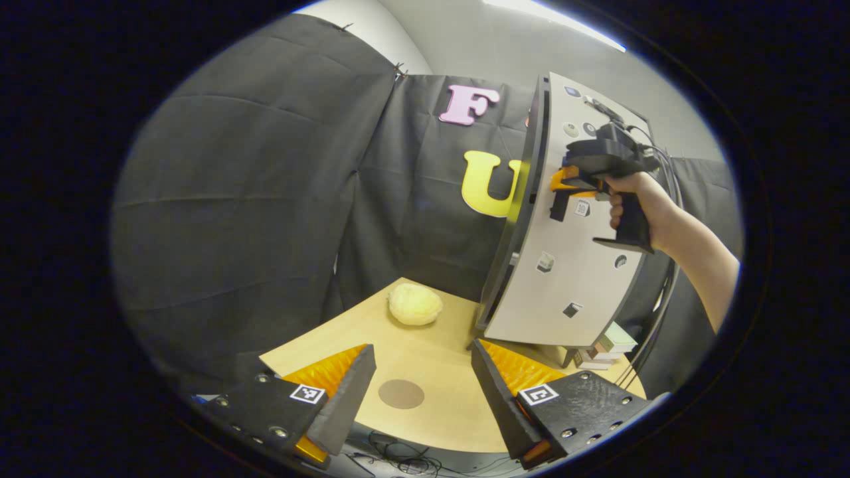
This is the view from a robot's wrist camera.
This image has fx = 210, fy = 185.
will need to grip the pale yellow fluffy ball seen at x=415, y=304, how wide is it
Roughly 18.9 centimeters
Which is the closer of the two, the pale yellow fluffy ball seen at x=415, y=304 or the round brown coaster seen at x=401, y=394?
The round brown coaster
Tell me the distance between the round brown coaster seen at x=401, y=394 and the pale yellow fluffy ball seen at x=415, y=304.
Roughly 33.7 centimeters
